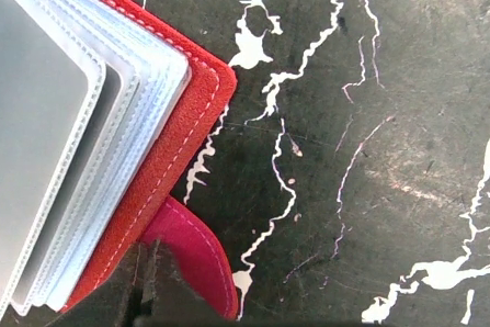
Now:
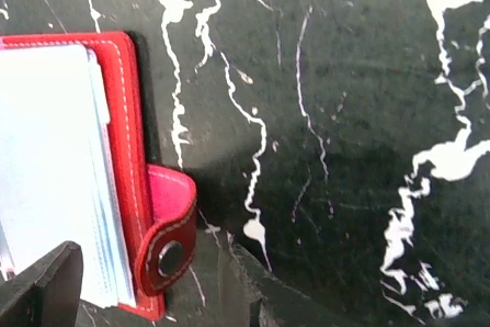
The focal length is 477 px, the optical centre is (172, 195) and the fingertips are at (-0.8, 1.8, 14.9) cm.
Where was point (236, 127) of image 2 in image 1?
[264, 188]
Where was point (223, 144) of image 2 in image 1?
[242, 198]
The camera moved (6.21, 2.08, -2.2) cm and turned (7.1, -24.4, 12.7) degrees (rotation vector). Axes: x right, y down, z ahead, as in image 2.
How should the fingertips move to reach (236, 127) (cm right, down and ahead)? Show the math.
Same point in image 1: (264, 188)
Lens distortion: small
Without the rotation = (264, 188) rotated by (-7.1, 24.4, -12.7) degrees = (511, 202)
Disparity in x = 511 - 236 = 275 px
Pixels from centre = 511 - 172 = 339 px
Depth = (focal length · move right - pixels from centre · move ahead) / disparity = (477 · 6.21 - 339 · (-2.2)) / 275 = (2962.17 - (-745.8)) / 275 = 3707.97 / 275 = 13.5 cm
Right of the camera = (x - centre x) · depth / focal length = (236 - 172) · 13.5 / 477 = 1.8 cm
Down from the camera = (y - centre y) · depth / focal length = (127 - 195) · 13.5 / 477 = -1.9 cm
From the fingertips = (right, down, depth) - fingertips = (1.8, -1.9, 13.5) - (-0.8, 1.8, 14.9) = (2.6, -3.7, -1.4) cm
Is that point where the fingertips would close? no
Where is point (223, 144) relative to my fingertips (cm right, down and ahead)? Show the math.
Same point in image 1: (242, 198)
Lens distortion: small
Without the rotation = (242, 198) rotated by (-7.1, 24.4, -12.7) degrees = (485, 220)
Disparity in x = 485 - 223 = 262 px
Pixels from centre = 485 - 172 = 313 px
Depth = (focal length · move right - pixels from centre · move ahead) / disparity = (477 · 6.21 - 313 · (-2.2)) / 262 = (2962.17 - (-688.6)) / 262 = 3650.77 / 262 = 13.9 cm
Right of the camera = (x - centre x) · depth / focal length = (223 - 172) · 13.9 / 477 = 1.5 cm
Down from the camera = (y - centre y) · depth / focal length = (144 - 195) · 13.9 / 477 = -1.5 cm
From the fingertips = (right, down, depth) - fingertips = (1.5, -1.5, 13.9) - (-0.8, 1.8, 14.9) = (2.3, -3.3, -1.0) cm
Is that point where the fingertips would close? no
